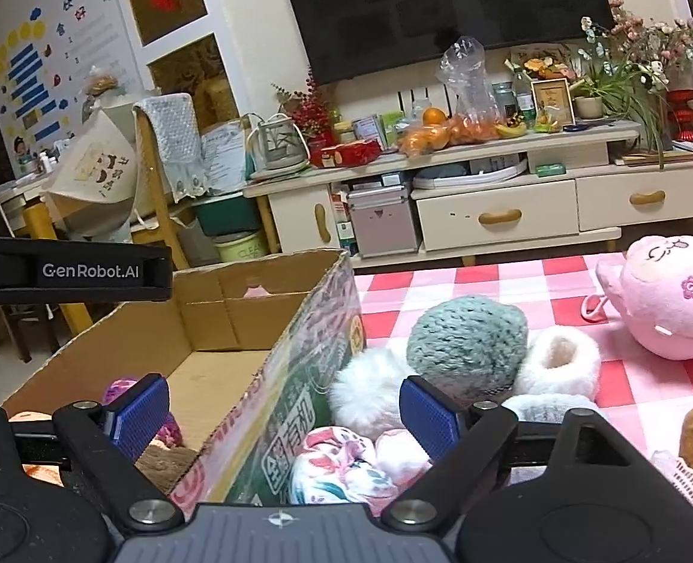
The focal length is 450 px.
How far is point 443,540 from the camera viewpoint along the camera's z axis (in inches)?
2.46

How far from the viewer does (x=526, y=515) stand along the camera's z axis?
0.197ft

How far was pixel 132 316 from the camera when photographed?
37.7cm

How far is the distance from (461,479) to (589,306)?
37.3 centimetres

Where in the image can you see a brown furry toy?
(167, 461)

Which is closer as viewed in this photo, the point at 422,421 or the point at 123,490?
the point at 123,490

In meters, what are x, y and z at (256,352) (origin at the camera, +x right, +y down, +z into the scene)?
(-0.087, 0.070, 0.429)

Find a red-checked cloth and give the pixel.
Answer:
(491, 284)

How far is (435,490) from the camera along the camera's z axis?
7.1 centimetres

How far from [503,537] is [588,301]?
39.4 cm

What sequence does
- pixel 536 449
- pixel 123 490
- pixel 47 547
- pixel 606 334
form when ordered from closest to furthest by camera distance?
pixel 47 547
pixel 123 490
pixel 536 449
pixel 606 334

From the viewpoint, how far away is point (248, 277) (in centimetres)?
40.2

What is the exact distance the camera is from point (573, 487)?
66 millimetres

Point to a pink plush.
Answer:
(676, 302)

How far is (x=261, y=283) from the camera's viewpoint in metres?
0.401

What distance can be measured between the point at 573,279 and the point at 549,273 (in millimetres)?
33

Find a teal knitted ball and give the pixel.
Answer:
(467, 338)

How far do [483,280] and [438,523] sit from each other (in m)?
0.440

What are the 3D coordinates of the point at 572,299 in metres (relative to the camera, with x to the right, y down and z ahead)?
(0.222, 0.017, 0.400)

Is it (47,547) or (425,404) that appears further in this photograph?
(425,404)

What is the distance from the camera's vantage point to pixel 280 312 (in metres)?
0.404
